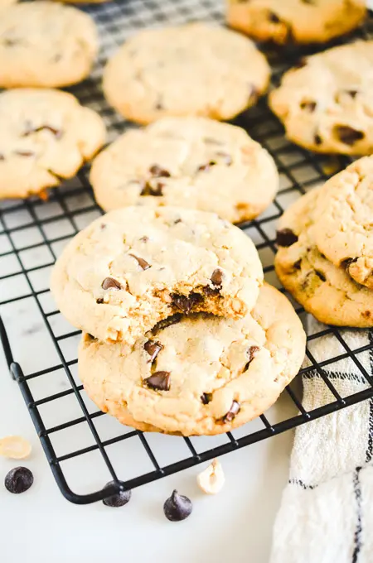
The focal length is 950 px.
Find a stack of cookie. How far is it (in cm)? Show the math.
Position in the image: (176, 320)
Edges: (76, 236), (270, 402)
Apparent size = √((270 − 76)² + (402 − 236)²) = 255 px
True size ≈ 9.5 cm
Depth = focal length × true size / apparent size = 950 × 9.5 / 255 = 35.4 cm
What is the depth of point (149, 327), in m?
0.355
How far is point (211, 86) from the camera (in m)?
0.468
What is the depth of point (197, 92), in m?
0.466
